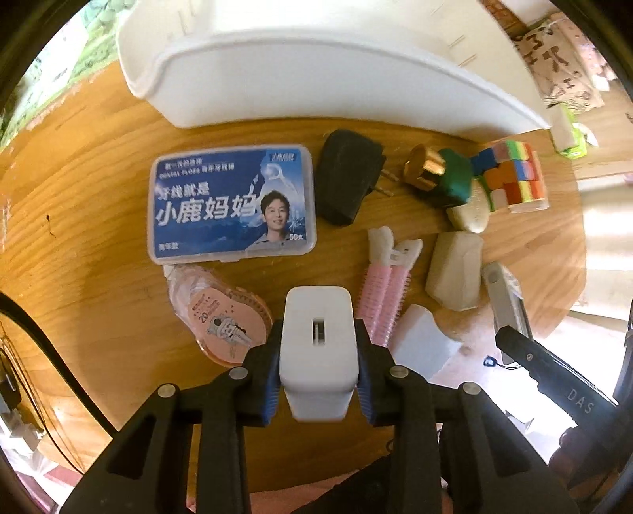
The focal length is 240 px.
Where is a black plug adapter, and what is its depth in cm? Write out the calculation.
Position in the image: (348, 182)
Opposite edges: (317, 166), (371, 190)
Apparent size = sqrt((371 - 317)^2 + (190 - 166)^2) = 59 px
Physical size ≈ 3.8 cm
Distance = focal length * physical size / apparent size = 240 * 3.8 / 59 = 15.5 cm
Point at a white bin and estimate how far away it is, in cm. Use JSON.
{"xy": [317, 79], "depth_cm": 9.9}
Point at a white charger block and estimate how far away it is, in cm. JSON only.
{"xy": [317, 348], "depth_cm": 9.7}
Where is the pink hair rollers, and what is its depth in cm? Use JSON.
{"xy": [384, 293], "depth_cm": 16.2}
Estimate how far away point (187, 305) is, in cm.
12.5
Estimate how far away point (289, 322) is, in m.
0.110
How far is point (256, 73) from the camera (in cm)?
8.6
